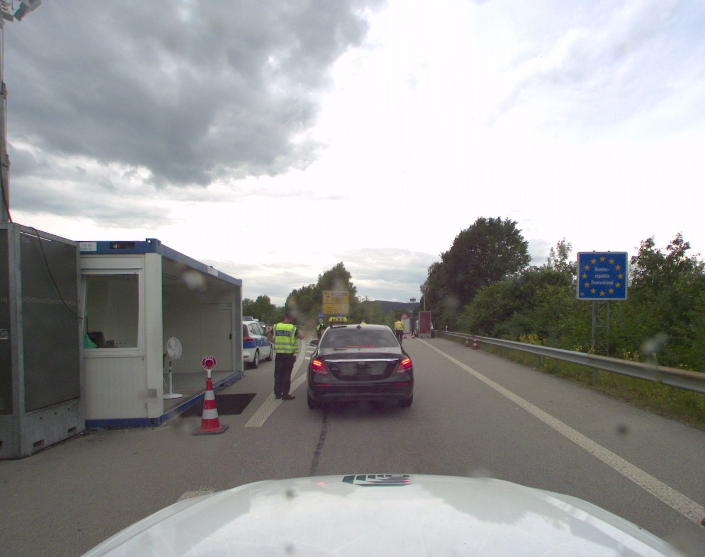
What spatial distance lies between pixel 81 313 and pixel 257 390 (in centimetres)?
408

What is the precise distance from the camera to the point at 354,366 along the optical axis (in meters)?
6.32

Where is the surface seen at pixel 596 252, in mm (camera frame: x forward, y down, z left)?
(12717, -807, -7688)

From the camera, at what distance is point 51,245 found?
5.71 metres

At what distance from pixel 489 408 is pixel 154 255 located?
233 inches

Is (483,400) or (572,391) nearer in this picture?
(483,400)

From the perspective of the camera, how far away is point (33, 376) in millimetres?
5115

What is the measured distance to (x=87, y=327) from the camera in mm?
6444

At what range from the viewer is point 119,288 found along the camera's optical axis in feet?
32.5

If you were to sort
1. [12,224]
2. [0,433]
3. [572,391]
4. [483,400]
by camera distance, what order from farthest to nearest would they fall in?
[572,391] > [483,400] > [12,224] > [0,433]

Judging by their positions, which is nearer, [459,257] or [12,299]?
[12,299]

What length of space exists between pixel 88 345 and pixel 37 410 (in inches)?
57.5

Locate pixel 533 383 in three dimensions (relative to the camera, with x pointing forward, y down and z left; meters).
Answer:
(9.48, 2.49, -4.37)

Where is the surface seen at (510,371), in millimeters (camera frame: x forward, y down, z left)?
(11734, 2734, -4689)

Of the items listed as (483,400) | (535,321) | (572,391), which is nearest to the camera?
(483,400)

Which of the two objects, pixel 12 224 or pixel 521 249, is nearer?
pixel 12 224

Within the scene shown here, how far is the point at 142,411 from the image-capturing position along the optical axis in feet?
20.3

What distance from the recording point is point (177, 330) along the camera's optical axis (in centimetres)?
1211

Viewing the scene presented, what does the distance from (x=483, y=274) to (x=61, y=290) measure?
40263mm

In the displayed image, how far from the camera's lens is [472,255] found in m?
40.6

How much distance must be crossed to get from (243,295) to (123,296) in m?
3.27

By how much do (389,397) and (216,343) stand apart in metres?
7.52

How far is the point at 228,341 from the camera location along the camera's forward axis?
12.2 metres
